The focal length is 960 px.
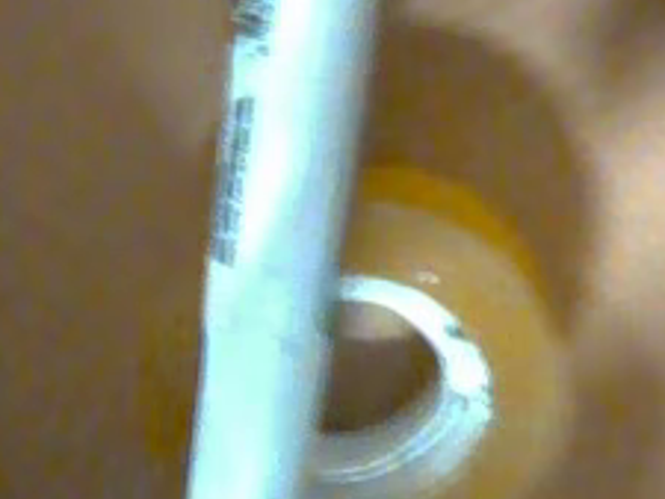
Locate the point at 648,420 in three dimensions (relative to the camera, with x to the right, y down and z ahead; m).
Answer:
(0.047, 0.025, 0.144)

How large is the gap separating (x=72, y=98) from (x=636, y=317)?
86 millimetres

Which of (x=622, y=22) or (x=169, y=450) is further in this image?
(x=169, y=450)

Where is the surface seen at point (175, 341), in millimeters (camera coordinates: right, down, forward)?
(-24, 14, 144)

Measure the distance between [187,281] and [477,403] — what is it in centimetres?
4.5

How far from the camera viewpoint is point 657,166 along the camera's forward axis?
13.2 cm

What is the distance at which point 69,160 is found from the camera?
0.448ft

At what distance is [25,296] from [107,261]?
1.5 cm

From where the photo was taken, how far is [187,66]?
13.2 centimetres

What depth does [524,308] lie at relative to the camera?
131 millimetres

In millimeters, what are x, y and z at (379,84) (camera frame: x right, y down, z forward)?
(6, -22, 130)

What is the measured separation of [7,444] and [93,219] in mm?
42

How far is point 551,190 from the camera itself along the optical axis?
13.4 centimetres

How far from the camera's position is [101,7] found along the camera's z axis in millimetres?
130

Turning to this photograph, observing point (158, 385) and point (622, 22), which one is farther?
point (158, 385)

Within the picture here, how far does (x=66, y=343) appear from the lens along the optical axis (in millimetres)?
146

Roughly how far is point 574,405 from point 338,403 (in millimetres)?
35

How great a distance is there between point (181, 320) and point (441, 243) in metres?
0.042

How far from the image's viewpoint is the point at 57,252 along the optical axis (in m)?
0.141

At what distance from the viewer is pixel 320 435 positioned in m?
0.148
